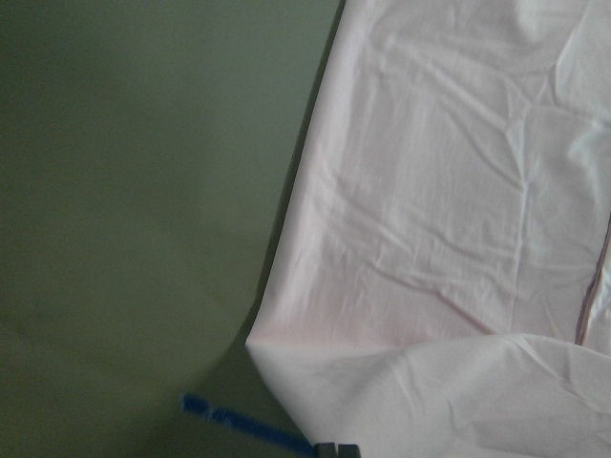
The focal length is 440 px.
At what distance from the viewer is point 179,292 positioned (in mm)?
293

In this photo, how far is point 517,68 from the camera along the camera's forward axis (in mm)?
343

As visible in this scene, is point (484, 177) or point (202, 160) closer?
point (202, 160)

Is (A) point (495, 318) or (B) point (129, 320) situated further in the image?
(A) point (495, 318)

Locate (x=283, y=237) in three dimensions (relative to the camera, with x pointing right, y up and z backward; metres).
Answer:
(-0.016, -0.004, -0.304)

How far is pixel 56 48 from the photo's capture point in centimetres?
27.3

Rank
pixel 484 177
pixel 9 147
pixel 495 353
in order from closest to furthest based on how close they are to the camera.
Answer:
pixel 9 147
pixel 495 353
pixel 484 177

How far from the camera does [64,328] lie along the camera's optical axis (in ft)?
0.903

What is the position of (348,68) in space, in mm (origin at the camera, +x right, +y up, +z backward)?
(30, 116, -315)

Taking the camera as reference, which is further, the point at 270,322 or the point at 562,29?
the point at 562,29

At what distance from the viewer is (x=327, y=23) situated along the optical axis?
31.2cm

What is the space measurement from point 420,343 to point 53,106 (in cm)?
29.5

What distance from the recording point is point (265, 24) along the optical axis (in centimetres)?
30.3

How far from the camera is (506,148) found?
1.124ft

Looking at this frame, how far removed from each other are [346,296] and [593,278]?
0.209 metres

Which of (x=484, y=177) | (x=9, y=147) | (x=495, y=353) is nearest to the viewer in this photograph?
(x=9, y=147)

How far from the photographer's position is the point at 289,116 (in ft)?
1.010

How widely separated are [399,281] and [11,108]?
276 millimetres

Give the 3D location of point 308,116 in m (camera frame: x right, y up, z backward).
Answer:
(0.002, 0.080, -0.311)

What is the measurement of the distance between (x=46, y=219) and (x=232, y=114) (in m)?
0.134

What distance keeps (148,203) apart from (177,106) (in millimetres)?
67

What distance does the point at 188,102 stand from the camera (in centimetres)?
29.3

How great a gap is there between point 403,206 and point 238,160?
123 mm
